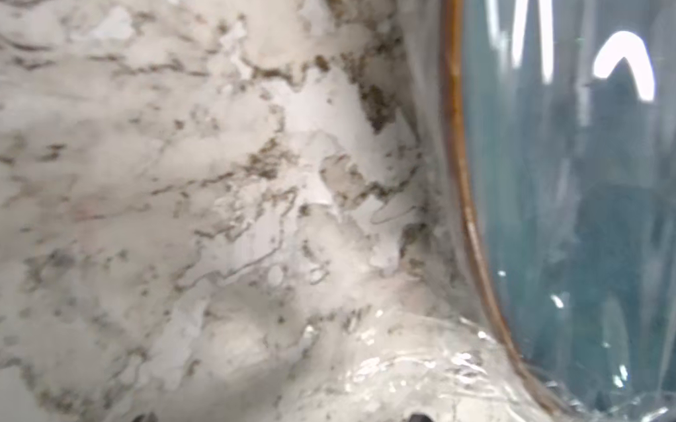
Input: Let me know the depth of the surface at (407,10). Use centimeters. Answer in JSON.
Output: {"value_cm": 11.5}
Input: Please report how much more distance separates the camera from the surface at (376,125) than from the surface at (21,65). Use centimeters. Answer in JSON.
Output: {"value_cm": 4.3}
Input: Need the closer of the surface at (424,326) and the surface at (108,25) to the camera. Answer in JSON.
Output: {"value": "surface at (108,25)"}
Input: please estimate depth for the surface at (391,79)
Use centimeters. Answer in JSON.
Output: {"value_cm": 11.6}
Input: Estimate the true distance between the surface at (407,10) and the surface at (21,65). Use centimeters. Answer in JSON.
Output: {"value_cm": 9.0}
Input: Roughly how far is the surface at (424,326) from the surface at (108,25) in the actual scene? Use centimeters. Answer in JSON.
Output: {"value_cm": 10.9}
